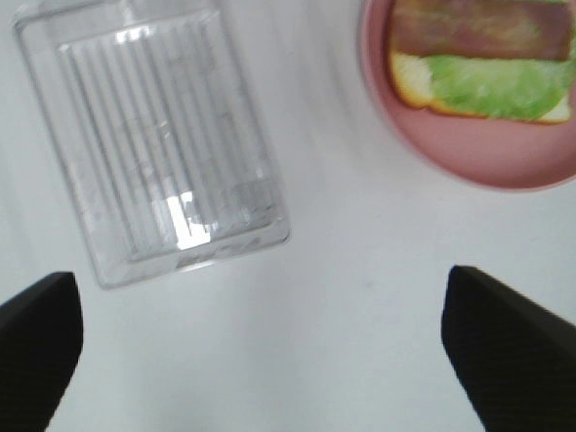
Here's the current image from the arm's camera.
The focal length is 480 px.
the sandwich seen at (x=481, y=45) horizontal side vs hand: Right.
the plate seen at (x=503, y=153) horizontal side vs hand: Right.
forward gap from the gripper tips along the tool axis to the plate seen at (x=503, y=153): 24.5 centimeters.
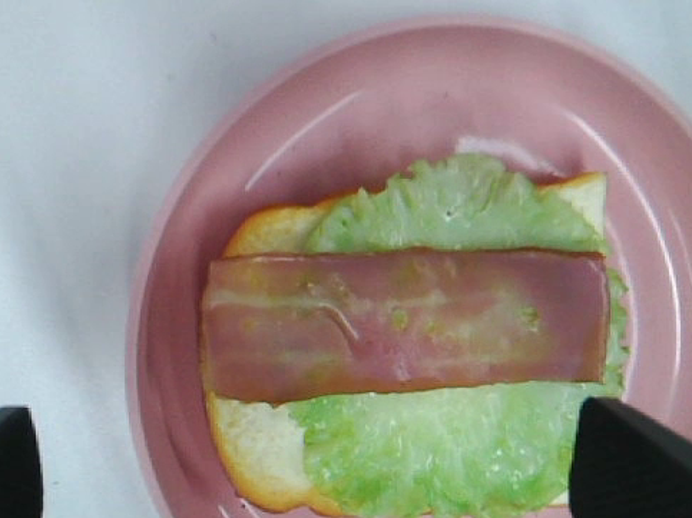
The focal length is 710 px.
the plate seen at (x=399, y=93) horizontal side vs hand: Right.
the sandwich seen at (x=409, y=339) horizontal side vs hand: Right.
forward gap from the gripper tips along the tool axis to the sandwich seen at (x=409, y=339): 9.0 centimeters.
